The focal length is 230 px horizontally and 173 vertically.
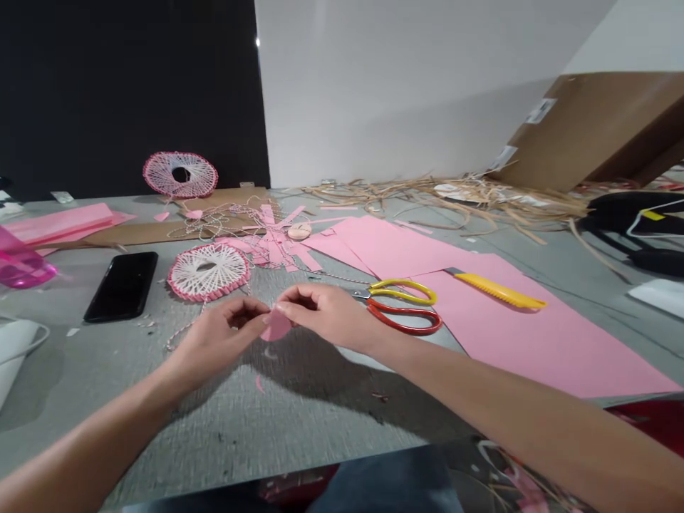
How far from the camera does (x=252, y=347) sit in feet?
0.933

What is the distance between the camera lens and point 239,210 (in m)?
0.586

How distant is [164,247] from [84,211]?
0.390 metres

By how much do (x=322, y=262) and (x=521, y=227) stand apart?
0.543 metres

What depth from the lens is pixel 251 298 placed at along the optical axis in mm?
249

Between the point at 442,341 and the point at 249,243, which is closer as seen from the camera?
the point at 442,341

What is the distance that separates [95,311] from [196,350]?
0.259 metres

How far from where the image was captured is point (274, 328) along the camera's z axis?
24.8 centimetres

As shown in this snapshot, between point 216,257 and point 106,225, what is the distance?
374 millimetres

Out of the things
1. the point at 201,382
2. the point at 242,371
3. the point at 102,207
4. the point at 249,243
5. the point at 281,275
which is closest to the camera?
the point at 201,382

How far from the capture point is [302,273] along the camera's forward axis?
0.415 metres

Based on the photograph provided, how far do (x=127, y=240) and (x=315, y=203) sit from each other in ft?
1.683

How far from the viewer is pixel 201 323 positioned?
0.664 ft

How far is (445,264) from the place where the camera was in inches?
19.69

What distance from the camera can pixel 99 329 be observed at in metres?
0.261

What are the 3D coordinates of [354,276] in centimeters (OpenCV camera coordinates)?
(1.9, 4.9, 43.1)

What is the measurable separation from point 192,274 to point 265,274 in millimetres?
130

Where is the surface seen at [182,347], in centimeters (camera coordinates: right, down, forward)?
(-14.7, 11.3, 18.2)

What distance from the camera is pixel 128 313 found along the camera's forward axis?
28.1 centimetres

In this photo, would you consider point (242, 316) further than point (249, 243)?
No

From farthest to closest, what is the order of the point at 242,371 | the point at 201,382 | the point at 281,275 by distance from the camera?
1. the point at 281,275
2. the point at 242,371
3. the point at 201,382

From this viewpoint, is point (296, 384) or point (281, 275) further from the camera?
point (281, 275)

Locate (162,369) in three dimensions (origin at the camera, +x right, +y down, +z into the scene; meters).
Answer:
(-0.156, 0.132, 0.169)
